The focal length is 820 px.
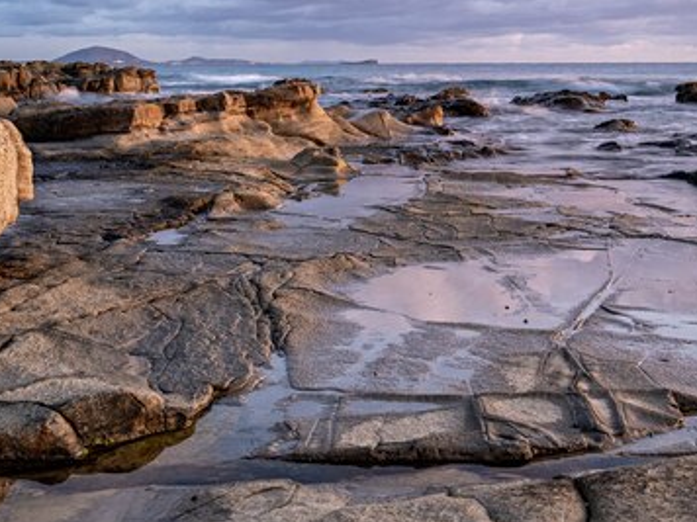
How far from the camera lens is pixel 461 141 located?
15.9 metres

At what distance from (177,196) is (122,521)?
5847 millimetres

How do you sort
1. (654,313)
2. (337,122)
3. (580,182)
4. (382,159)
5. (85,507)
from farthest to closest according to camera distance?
(337,122) → (382,159) → (580,182) → (654,313) → (85,507)

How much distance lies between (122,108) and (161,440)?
964cm

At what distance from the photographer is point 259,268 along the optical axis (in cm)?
562

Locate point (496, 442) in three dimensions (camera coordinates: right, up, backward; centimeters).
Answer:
(59, -73, -326)

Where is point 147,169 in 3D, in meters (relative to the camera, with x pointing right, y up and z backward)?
(-2.52, 1.17, -10.53)

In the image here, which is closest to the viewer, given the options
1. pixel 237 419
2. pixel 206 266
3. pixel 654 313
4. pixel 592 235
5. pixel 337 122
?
pixel 237 419

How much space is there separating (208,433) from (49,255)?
2827mm

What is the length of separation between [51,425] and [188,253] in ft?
9.30

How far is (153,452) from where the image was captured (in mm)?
3366

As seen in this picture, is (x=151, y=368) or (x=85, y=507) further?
(x=151, y=368)

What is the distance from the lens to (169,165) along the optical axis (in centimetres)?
1076

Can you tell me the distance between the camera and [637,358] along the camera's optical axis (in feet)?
13.4

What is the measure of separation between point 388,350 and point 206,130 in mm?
9288

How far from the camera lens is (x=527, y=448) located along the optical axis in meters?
3.22

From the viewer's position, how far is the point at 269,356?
4253mm

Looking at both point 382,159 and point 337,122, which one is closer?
point 382,159

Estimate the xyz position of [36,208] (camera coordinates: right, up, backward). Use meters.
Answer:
(-2.81, 0.48, -7.61)

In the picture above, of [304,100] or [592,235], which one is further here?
[304,100]

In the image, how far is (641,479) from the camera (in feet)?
8.47

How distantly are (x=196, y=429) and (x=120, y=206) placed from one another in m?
4.81

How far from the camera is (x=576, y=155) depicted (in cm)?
1434
